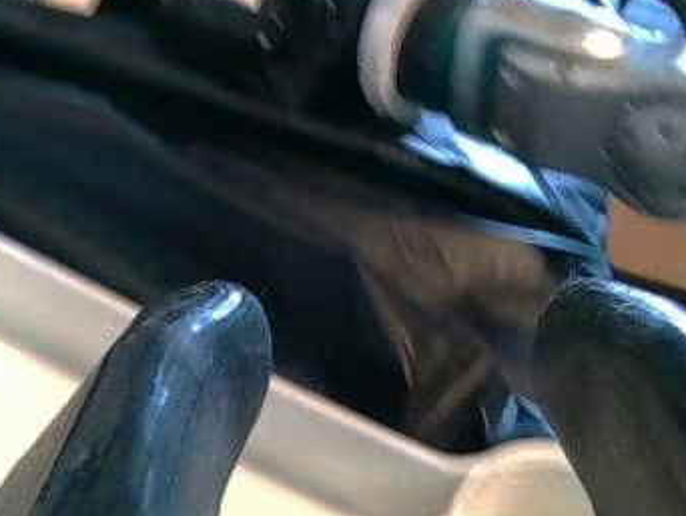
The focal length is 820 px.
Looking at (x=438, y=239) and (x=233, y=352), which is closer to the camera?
(x=233, y=352)

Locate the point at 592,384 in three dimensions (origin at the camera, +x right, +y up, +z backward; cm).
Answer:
(2.7, -1.4, -8.8)

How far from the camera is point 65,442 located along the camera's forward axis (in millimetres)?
67

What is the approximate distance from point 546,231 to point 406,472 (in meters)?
0.13

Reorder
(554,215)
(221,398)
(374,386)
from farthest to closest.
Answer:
(554,215) → (374,386) → (221,398)

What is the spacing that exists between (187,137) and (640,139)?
0.15m

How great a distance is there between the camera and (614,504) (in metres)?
0.08

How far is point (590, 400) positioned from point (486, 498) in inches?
4.45

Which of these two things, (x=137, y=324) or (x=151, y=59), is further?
(x=151, y=59)

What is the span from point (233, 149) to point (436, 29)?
8.4 centimetres

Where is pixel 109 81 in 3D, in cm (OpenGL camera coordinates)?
(-8.7, 6.6, -29.6)

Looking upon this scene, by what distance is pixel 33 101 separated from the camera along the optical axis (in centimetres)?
27.5

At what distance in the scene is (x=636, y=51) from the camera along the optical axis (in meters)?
0.26

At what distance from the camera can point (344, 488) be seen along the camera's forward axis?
0.642 feet

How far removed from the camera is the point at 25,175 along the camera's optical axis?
25.8cm

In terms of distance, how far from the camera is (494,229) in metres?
0.29

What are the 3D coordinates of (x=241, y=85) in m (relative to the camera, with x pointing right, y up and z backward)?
(-0.038, 0.066, -0.304)

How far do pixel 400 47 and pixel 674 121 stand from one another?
0.10 metres

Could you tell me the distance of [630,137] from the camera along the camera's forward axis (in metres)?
0.26

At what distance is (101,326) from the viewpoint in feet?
0.67

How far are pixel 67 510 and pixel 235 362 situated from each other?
32 millimetres

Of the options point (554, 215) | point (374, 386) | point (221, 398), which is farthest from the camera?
point (554, 215)

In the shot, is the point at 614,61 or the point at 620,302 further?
the point at 614,61
